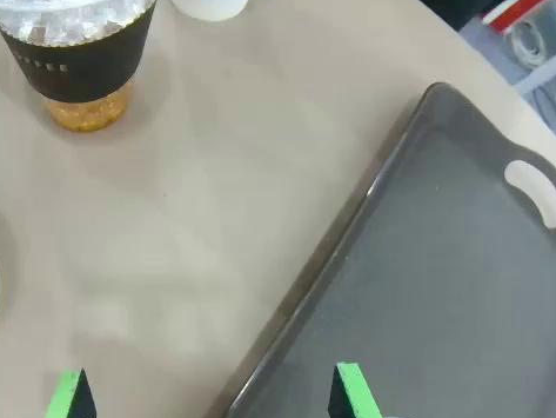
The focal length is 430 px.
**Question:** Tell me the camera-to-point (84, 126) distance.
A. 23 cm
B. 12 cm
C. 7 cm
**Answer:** A

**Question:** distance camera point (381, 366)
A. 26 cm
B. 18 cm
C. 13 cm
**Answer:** A

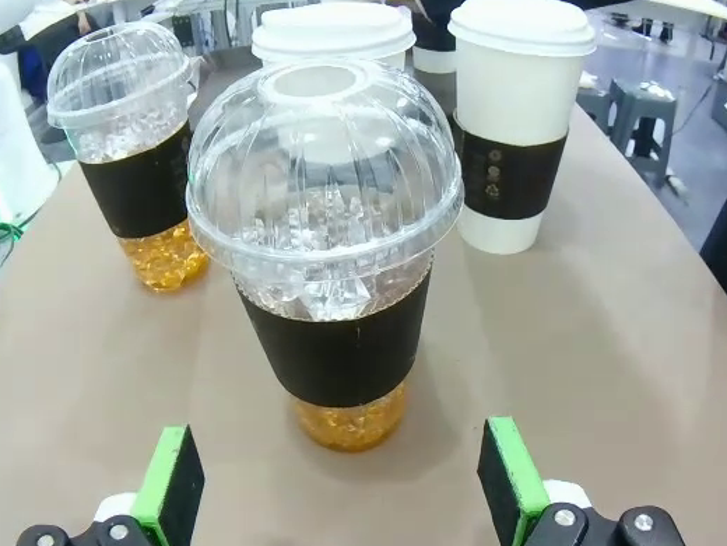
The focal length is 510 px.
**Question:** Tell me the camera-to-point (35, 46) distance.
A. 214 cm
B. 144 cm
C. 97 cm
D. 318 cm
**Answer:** A

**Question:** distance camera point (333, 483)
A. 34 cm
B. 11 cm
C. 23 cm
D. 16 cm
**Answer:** C

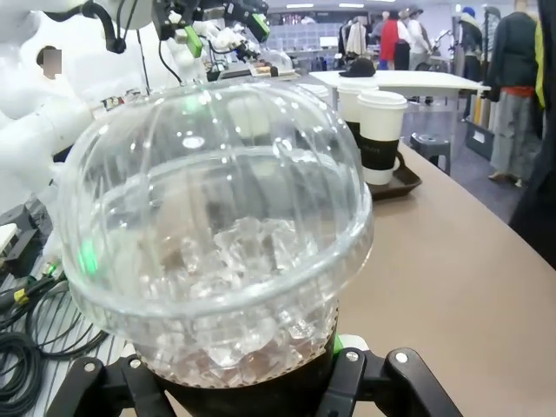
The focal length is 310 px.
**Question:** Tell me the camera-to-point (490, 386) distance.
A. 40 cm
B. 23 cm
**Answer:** B

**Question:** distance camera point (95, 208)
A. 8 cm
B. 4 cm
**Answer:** A

